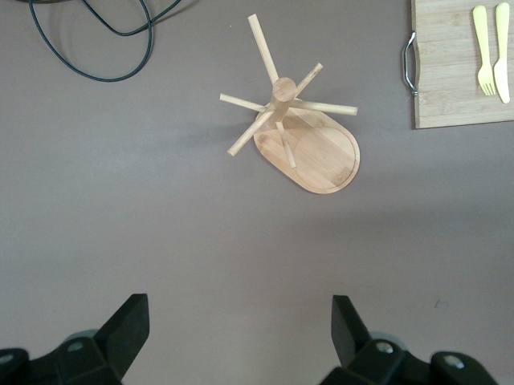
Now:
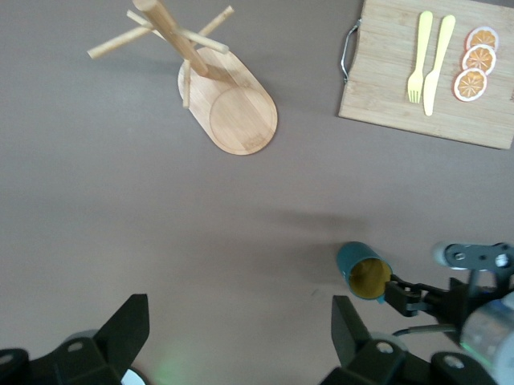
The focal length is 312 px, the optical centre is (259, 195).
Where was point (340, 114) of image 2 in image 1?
[418, 126]
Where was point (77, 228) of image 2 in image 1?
[189, 307]
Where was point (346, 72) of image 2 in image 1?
[413, 85]
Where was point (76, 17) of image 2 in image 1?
[142, 108]
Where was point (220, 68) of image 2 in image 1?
[292, 116]
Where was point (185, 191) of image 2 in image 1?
[286, 241]
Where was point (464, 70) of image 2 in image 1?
out of view
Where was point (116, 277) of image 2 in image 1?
[239, 344]
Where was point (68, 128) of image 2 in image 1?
[158, 214]
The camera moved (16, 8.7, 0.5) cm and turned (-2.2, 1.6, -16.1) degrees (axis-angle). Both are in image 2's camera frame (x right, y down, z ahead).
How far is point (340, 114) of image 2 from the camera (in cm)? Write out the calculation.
In image 1: (418, 126)
Lens distortion: small
Without the rotation = (418, 126) rotated by (2.2, -1.6, 16.1) degrees = (423, 160)
Disparity in x = 423 - 340 = 83 px
Pixels from centre = 423 - 259 = 164 px
Depth = (focal length * move right - pixels from centre * move ahead) / disparity = (312 * 16 - 164 * 0.5) / 83 = (4992 - 82) / 83 = 4910 / 83 = 59.2 cm
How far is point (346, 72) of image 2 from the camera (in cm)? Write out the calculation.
In image 1: (413, 85)
Lens distortion: small
Without the rotation = (413, 85) rotated by (2.2, -1.6, 16.1) degrees = (430, 119)
Disparity in x = 430 - 346 = 84 px
Pixels from centre = 430 - 259 = 171 px
Depth = (focal length * move right - pixels from centre * move ahead) / disparity = (312 * 16 - 171 * 0.5) / 84 = (4992 - 85.5) / 84 = 4906.5 / 84 = 58.4 cm
